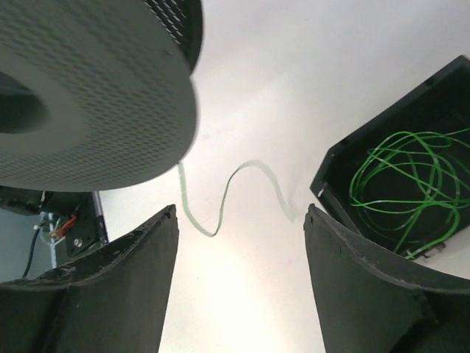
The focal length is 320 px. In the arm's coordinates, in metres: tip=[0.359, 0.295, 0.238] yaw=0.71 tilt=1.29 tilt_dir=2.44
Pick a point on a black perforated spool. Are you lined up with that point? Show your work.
Black perforated spool: pixel (87, 51)
Where the gripper would land if lowered straight down: (346, 258)
Gap right in the image ≈ -0.025 m
Gap up in the image ≈ 0.048 m
Image right, in the arm's axes = (cos(yaw), sin(yaw)) = (cos(0.71), sin(0.71)) = (0.758, 0.652)
Image up, in the arm's axes = (-sin(yaw), cos(yaw)) = (-0.652, 0.758)
Move = gap right · image right + gap up · image up = -0.025 · (0.758, 0.652) + 0.048 · (-0.652, 0.758) = (-0.050, 0.020) m
Target = tip + move = (0.359, 0.295) + (-0.050, 0.020) = (0.309, 0.315) m
Distance to move = √((-0.050)² + 0.020²) = 0.054 m
Lined up (within 0.02 m)? 0.054 ≥ 0.02, so no
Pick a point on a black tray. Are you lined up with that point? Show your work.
Black tray: pixel (444, 107)
Where the gripper would land if lowered straight down: (346, 258)
Gap right in the image ≈ 0.117 m
Gap up in the image ≈ 0.138 m
Image right, in the arm's axes = (cos(yaw), sin(yaw)) = (cos(0.71), sin(0.71)) = (0.758, 0.652)
Image up, in the arm's axes = (-sin(yaw), cos(yaw)) = (-0.652, 0.758)
Move = gap right · image right + gap up · image up = 0.117 · (0.758, 0.652) + 0.138 · (-0.652, 0.758) = (-0.001, 0.181) m
Target = tip + move = (0.359, 0.295) + (-0.001, 0.181) = (0.358, 0.476) m
Distance to move = √((-0.001)² + 0.181²) = 0.181 m
Lined up (within 0.02 m)? 0.181 ≥ 0.02, so no
